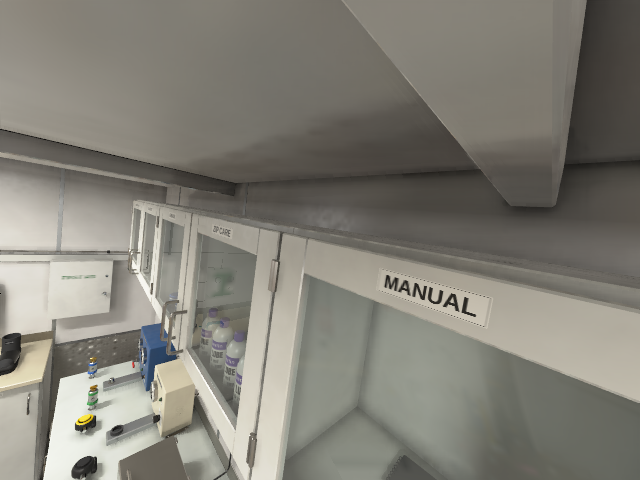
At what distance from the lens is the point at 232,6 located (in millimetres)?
170

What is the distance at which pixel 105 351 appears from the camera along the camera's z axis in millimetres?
2176

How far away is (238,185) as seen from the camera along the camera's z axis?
3.922 feet

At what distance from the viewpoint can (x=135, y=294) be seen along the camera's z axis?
2.272 meters

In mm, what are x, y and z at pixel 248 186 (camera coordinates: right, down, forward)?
(-345, -258, 1118)

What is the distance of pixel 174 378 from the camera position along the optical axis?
1.324 metres

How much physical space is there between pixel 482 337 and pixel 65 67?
53.9 cm

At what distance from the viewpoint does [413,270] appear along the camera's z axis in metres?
0.214

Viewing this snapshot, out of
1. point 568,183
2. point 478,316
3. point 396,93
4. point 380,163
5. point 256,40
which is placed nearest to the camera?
point 478,316

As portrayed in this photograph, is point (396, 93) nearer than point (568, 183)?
Yes

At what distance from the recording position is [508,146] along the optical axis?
0.177 m

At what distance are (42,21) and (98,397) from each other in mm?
2023

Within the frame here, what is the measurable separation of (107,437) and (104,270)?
132.6cm

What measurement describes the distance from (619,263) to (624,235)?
40mm

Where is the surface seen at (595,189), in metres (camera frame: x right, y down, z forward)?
(0.413, -0.076, 0.347)

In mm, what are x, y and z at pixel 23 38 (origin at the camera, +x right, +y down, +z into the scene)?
(-311, -211, 243)

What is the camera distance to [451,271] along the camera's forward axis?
0.192 m

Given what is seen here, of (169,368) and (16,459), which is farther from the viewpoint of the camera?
(16,459)

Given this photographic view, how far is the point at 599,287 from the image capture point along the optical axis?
150 millimetres

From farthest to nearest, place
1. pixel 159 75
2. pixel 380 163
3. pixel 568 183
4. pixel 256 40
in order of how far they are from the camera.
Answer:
pixel 380 163
pixel 568 183
pixel 159 75
pixel 256 40

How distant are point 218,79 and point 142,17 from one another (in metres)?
0.082

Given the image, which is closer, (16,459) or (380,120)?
(380,120)

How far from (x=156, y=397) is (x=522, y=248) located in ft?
5.910
